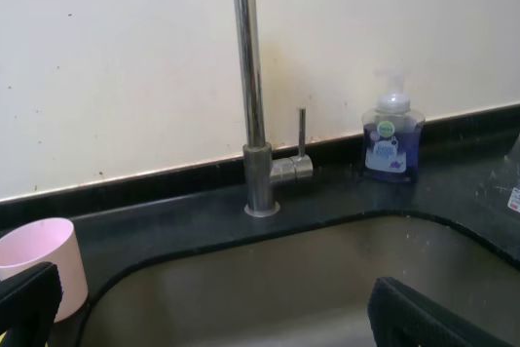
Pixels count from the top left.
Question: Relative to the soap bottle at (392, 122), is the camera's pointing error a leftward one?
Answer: yes

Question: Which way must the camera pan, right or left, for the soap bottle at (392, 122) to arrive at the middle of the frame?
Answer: right

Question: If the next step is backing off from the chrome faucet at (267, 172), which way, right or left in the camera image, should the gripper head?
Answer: left

